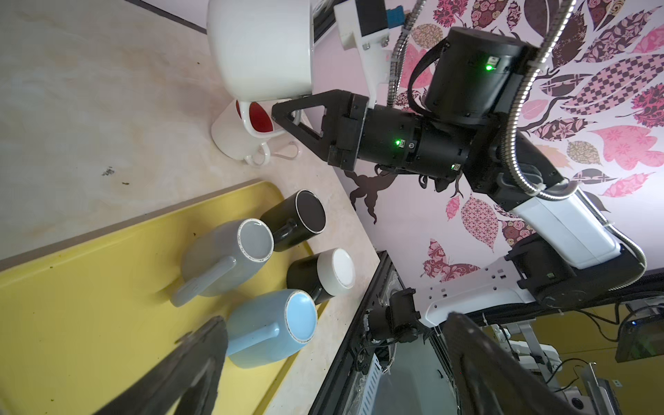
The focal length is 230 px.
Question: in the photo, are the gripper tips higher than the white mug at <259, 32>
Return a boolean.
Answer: False.

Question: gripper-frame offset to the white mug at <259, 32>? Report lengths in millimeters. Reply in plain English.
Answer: Move 63 millimeters to the left, 117 millimeters up and 171 millimeters forward.

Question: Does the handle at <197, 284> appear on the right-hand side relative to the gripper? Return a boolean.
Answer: false

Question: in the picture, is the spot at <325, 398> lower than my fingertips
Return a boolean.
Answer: True.

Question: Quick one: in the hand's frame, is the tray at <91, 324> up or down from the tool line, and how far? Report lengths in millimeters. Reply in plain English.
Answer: For the arm to point straight at the tray at <91, 324>, its up/down shift in the end effector's frame is 109 millimeters down.

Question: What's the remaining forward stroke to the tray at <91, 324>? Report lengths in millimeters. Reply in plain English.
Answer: Approximately 82 millimeters.

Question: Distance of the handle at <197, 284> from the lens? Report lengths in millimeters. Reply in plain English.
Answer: I'd say 250 millimeters.

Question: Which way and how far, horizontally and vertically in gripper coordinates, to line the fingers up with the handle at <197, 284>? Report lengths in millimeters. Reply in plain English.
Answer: The in-plane displacement from the gripper axis to the handle at <197, 284> amounts to 148 millimeters to the left and 102 millimeters down.

